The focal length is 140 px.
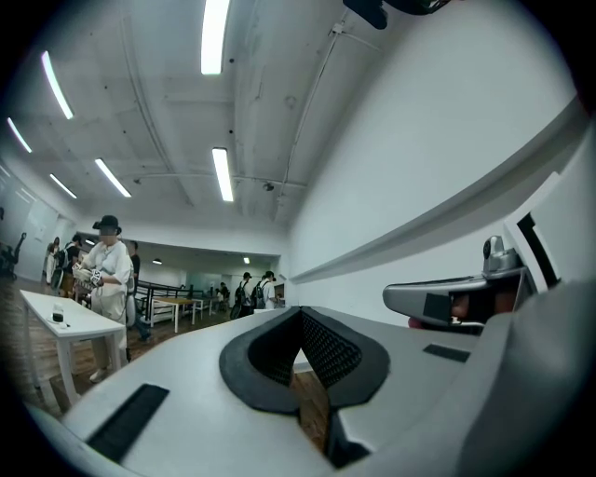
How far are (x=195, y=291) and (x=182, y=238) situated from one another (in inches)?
108.11

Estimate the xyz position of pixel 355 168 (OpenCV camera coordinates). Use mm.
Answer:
(533, -663, 1210)

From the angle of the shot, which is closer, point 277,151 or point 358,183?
point 358,183

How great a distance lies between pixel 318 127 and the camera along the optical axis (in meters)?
1.629

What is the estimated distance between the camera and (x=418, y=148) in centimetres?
58.9

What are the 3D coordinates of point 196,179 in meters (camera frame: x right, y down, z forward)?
(-2.320, -1.310, 2.611)

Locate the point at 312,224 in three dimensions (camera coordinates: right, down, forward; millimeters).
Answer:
(203, -209, 2158)

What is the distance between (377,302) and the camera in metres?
0.984

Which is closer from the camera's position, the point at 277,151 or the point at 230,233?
the point at 277,151

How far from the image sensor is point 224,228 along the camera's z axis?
3495 mm

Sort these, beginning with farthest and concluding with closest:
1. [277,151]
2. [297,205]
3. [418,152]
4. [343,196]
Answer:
[297,205] > [277,151] > [343,196] > [418,152]

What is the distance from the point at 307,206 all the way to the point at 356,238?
147.8cm

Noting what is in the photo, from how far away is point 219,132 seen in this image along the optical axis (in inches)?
69.28

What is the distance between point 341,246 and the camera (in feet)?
4.427

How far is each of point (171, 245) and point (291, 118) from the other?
393.4 cm

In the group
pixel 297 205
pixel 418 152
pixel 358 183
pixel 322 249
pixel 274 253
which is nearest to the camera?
pixel 418 152

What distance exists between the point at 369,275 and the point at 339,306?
0.610m

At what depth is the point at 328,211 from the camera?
1.688m

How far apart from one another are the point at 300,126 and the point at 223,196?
181.3 cm

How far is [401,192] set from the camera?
28.70 inches

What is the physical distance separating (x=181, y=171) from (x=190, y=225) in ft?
4.794

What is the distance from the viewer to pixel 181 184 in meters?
2.653
